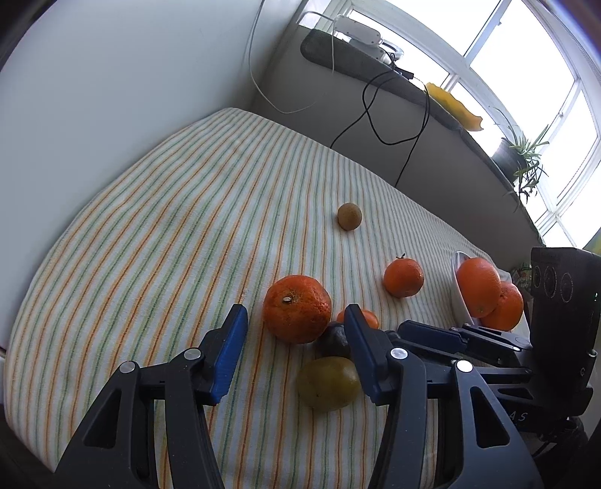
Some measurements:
From the camera's viewpoint, the closer of the small orange fruit at (297, 304) and the striped cloth is the small orange fruit.
The width of the small orange fruit at (297, 304) is 3.5 cm.
